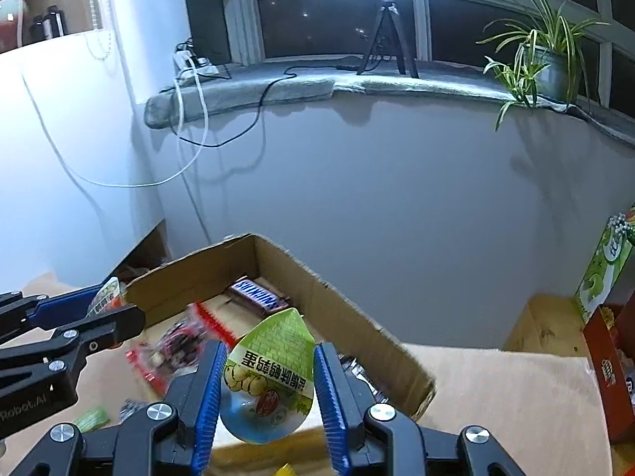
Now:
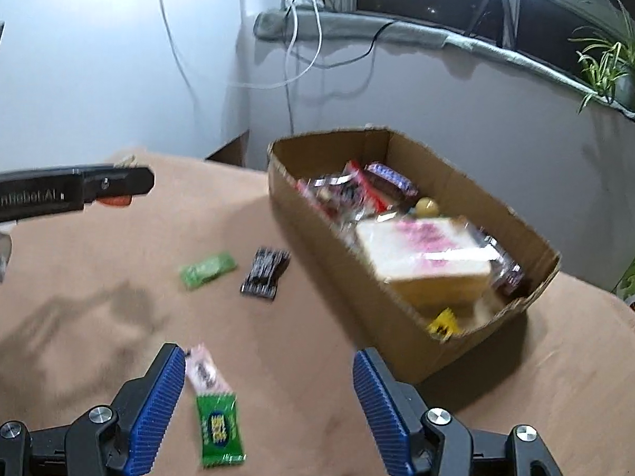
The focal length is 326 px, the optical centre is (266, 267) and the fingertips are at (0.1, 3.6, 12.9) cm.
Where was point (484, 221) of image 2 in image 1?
[350, 341]
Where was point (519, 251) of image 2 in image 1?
[392, 373]
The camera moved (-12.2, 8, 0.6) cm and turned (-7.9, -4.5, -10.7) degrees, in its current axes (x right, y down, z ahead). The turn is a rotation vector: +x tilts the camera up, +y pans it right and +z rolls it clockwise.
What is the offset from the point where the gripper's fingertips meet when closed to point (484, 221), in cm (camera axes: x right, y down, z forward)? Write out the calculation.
Same point in image 1: (350, 341)
Lens distortion: too large to triangulate
Depth by eye ≈ 25.6 cm
Right of the camera ≈ 20.6 cm
Down from the camera ≈ -4.4 cm
From the fingertips = (right, down, depth) - fingertips = (20.6, -4.4, 25.6) - (0.1, 3.6, 12.9) = (20.5, -8.0, 12.7) cm
Between the fingers? no
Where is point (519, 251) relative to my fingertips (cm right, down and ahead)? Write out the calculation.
Same point in image 1: (392, 373)
Lens distortion: too large to triangulate
Depth by eye ≈ 22.3 cm
Right of the camera ≈ 22.3 cm
Down from the camera ≈ -1.5 cm
From the fingertips = (right, down, depth) - fingertips = (22.3, -1.5, 22.3) - (0.1, 3.6, 12.9) = (22.2, -5.1, 9.4) cm
Between the fingers? no
